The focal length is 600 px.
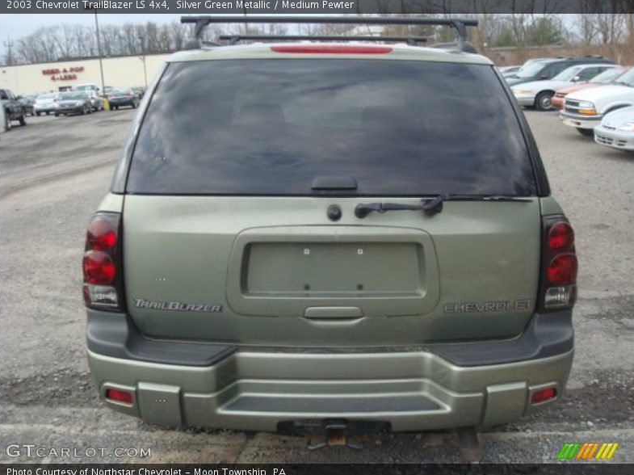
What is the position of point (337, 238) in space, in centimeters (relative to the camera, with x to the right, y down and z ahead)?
(8, 0, 239)

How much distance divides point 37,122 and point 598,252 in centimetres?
3299

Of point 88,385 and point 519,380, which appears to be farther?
point 88,385

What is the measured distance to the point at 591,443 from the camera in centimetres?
318

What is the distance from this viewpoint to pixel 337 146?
251 cm

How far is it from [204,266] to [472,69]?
4.91ft

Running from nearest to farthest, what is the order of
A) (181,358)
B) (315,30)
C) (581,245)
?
(181,358) → (581,245) → (315,30)

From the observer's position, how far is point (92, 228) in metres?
2.50

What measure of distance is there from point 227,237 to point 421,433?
65.6 inches

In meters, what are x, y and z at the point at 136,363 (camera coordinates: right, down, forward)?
(-0.73, 0.51, 2.43)

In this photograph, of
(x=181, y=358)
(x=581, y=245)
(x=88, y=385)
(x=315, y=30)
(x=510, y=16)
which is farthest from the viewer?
(x=510, y=16)

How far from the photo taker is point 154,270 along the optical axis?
245cm

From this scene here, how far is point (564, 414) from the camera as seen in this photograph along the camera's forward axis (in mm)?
3460

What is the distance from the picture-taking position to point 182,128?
2564 mm

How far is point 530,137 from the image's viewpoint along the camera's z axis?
8.73 feet

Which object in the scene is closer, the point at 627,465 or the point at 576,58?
the point at 627,465

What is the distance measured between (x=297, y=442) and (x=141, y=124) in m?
1.82

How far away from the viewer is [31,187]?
37.7 feet

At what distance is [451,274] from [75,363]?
9.48 ft

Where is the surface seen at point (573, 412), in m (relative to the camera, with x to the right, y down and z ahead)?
(1.49, 1.01, 3.47)

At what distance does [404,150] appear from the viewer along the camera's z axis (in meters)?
2.51

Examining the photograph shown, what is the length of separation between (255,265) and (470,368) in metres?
0.96

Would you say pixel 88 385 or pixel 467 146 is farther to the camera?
pixel 88 385
